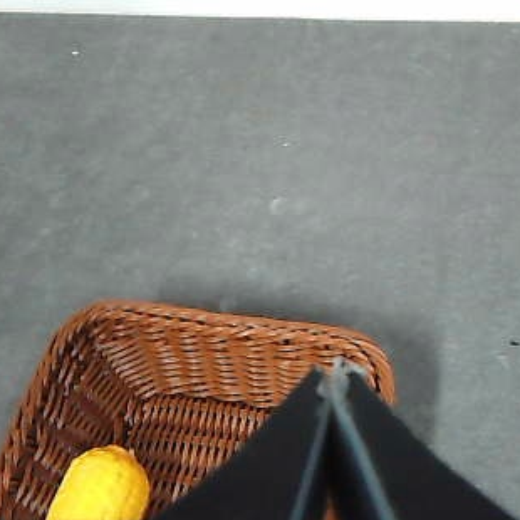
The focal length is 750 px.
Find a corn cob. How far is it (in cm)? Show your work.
Position in the image: (98, 492)
Endpoints: (59, 487), (150, 487)
Size in the image = 150 - 59 = 91 px
Physical size: about 4.5 cm
Distance = focal length * physical size / size in the image = 750 * 4.5 / 91 = 37.1 cm
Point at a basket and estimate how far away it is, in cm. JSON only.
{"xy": [176, 378], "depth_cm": 44.5}
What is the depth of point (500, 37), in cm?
60.5
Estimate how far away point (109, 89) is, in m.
0.615
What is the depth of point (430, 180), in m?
0.535
